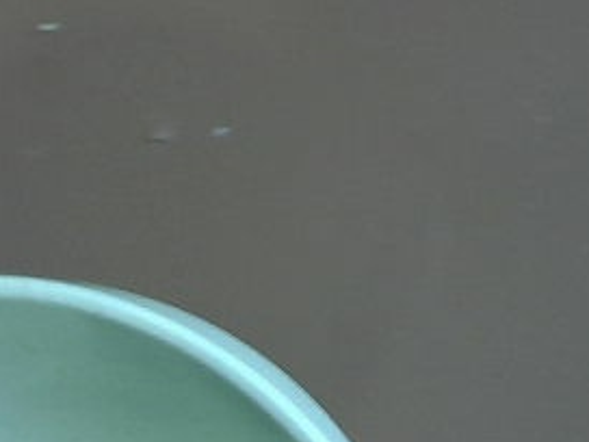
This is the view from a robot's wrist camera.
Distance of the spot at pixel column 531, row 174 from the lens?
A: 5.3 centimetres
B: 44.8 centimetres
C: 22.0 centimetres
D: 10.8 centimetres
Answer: C
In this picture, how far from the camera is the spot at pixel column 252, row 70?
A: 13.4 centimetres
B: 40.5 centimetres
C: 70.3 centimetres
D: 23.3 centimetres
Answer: D
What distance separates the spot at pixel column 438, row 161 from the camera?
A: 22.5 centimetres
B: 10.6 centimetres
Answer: A
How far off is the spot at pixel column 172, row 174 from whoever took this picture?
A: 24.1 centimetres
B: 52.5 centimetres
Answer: A
